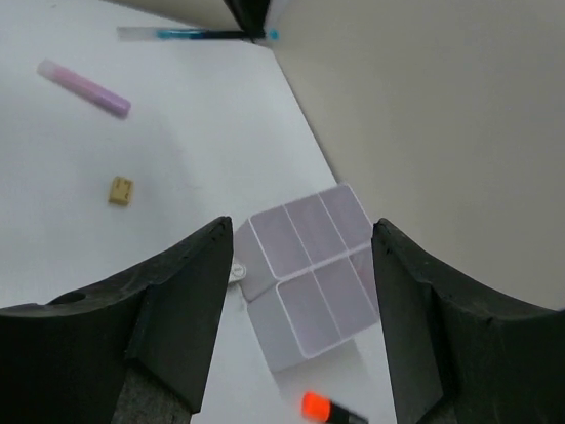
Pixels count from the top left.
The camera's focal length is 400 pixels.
left or right from the gripper to the orange highlighter near 320,409: right
the orange highlighter near 320,409 forward offset from the fingertips along the approach axis: 0.6 inches
